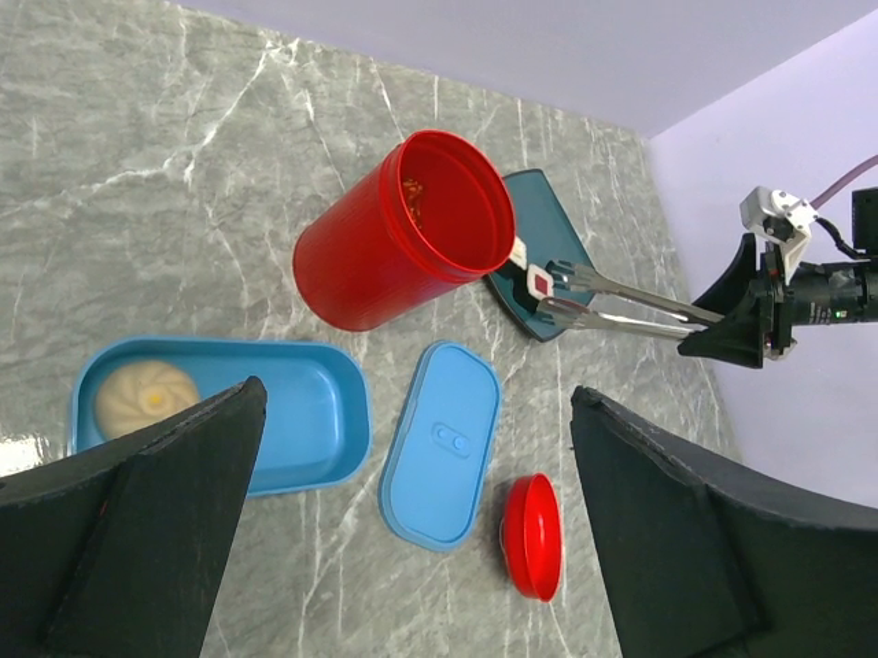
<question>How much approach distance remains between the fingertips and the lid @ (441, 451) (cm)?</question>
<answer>14.3 cm.</answer>
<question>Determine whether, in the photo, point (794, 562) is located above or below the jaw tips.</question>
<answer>Below.</answer>
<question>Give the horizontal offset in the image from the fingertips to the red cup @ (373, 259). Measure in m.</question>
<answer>Left by 0.040 m.</answer>
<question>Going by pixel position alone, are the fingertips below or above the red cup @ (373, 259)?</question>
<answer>Below.</answer>
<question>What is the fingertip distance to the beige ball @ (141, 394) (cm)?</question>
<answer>23.9 cm.</answer>
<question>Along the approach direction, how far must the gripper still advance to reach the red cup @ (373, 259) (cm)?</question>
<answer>19.1 cm.</answer>
